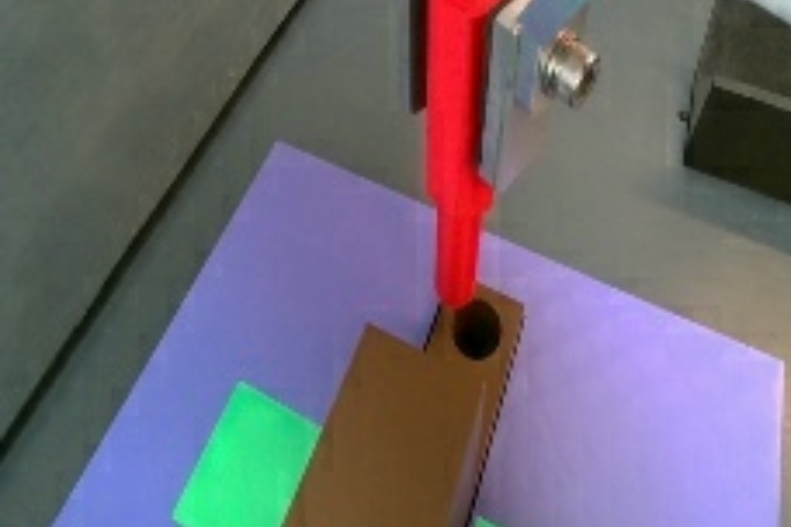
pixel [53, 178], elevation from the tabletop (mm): 39
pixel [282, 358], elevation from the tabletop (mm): 54
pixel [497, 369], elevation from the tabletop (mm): 63
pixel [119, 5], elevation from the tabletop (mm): 59
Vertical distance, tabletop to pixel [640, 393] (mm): 53
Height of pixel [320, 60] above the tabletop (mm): 0
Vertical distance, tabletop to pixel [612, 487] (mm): 53
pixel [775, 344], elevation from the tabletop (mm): 0
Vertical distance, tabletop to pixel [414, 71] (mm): 152
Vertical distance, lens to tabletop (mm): 246
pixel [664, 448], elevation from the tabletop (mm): 53
